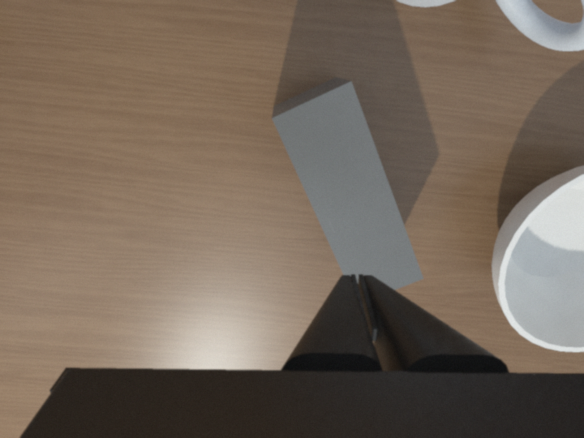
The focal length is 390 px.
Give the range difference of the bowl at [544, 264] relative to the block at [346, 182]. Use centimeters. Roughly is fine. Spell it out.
seven centimetres
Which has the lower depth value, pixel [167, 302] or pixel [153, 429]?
pixel [153, 429]
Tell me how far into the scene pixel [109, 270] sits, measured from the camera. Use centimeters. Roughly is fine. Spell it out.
twenty-three centimetres
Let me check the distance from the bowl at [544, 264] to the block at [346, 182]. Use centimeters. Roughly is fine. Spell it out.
fifteen centimetres
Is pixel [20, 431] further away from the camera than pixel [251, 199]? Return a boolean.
true
